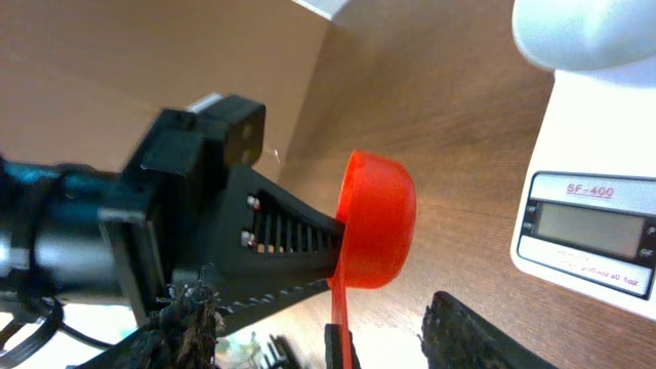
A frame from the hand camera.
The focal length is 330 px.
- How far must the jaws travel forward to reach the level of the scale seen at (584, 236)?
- 3in
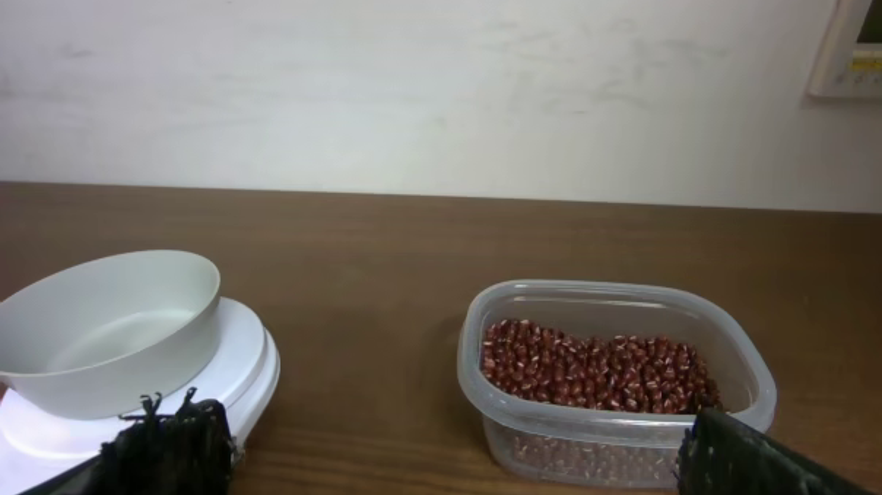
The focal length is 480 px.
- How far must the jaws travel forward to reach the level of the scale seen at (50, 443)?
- 4in
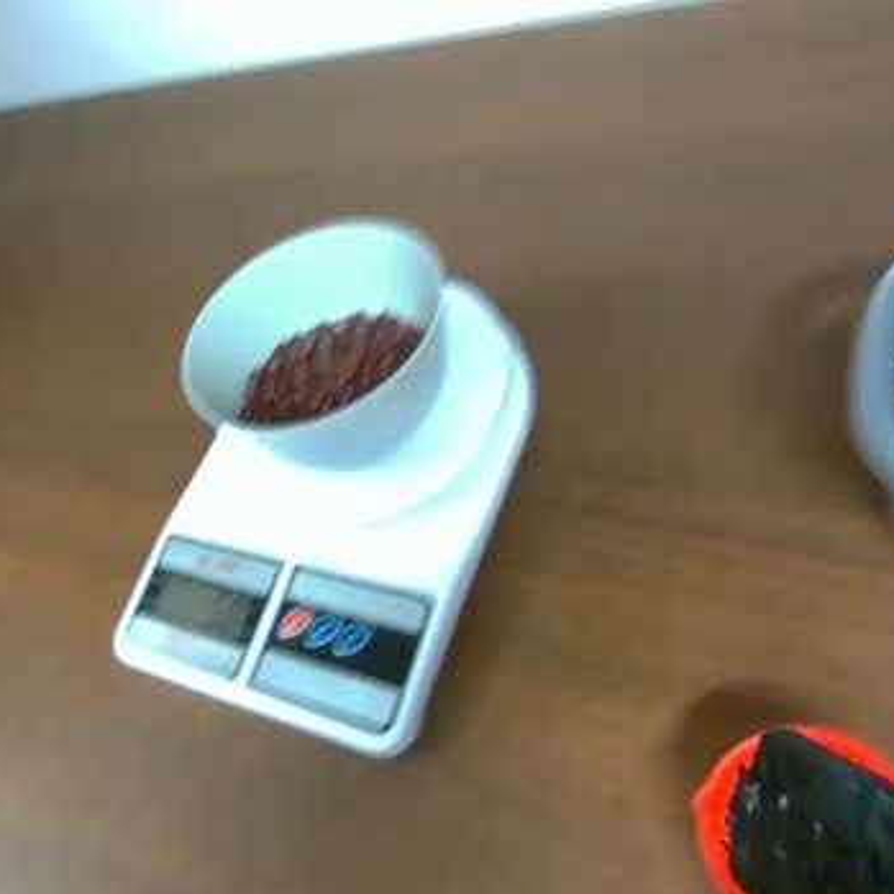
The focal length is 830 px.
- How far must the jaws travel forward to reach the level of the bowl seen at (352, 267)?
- 13in
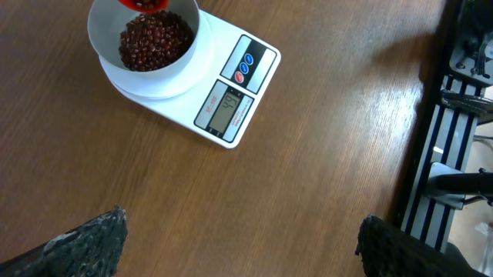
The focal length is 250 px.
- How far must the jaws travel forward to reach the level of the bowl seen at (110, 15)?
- 10in
